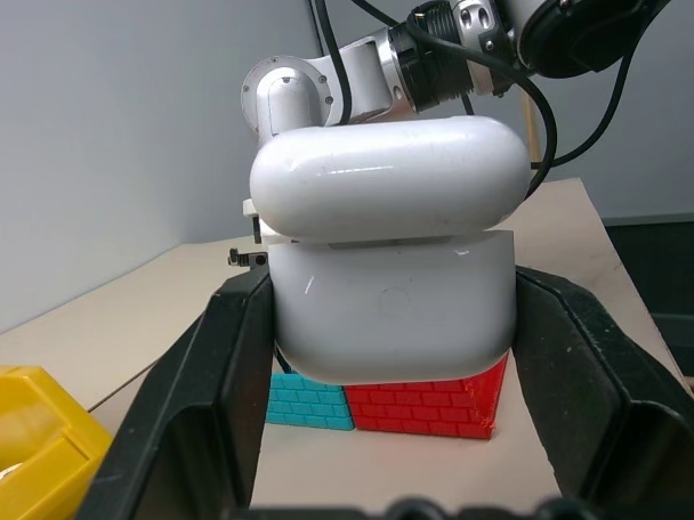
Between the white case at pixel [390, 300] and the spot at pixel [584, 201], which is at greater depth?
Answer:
spot at pixel [584, 201]
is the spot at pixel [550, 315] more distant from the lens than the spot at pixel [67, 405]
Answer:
no
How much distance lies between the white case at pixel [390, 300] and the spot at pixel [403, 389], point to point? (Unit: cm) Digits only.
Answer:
14.3
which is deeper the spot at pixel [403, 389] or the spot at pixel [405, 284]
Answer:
spot at pixel [403, 389]
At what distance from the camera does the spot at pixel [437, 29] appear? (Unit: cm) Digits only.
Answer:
27.1
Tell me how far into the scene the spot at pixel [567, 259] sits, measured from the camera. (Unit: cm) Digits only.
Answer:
39.4
